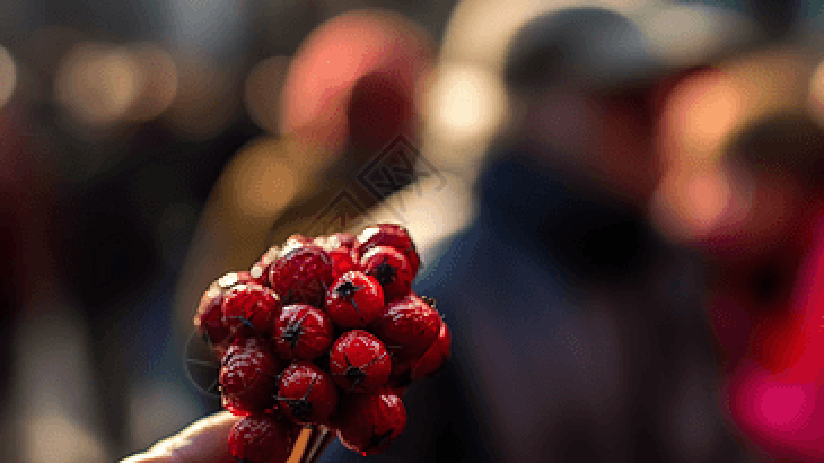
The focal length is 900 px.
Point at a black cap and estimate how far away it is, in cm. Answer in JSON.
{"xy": [619, 46], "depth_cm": 88.9}
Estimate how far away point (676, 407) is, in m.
0.847
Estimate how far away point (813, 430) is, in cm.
85.6
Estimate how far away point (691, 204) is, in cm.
93.2
